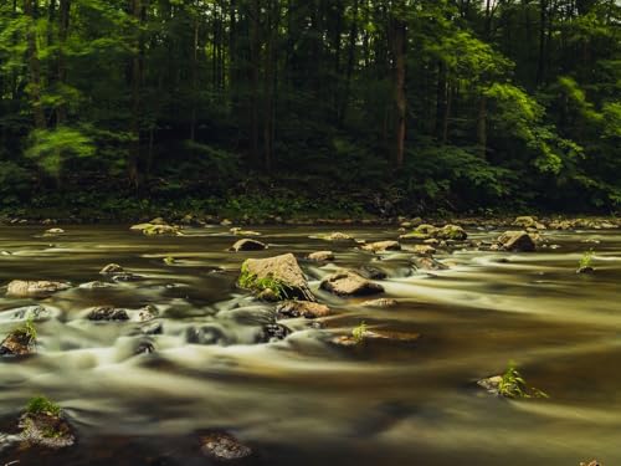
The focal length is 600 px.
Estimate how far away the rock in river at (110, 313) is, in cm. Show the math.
Opposite edges: (85, 315), (128, 315)
Actual size: about 38.9 cm
Apparent size = 128 - 85 = 43 px
Depth = focal length * actual size / apparent size = 600 * 38.9 / 43 = 542.8 cm
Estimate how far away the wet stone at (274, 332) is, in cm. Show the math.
Opposite edges: (261, 334), (291, 330)
Actual size: about 26.2 cm
Apparent size = sqrt((291 - 261)^2 + (334 - 330)^2) = 30 px
Depth = focal length * actual size / apparent size = 600 * 26.2 / 30 = 524.0 cm
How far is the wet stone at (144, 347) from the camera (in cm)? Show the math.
Opposite edges: (135, 348), (154, 348)
Actual size: about 14.6 cm
Apparent size = 154 - 135 = 19 px
Depth = focal length * actual size / apparent size = 600 * 14.6 / 19 = 461.1 cm
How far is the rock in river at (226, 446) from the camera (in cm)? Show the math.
Opposite edges: (200, 441), (251, 453)
Actual size: about 25.0 cm
Apparent size = sqrt((251 - 200)^2 + (453 - 441)^2) = 52 px
Depth = focal length * actual size / apparent size = 600 * 25.0 / 52 = 288.5 cm
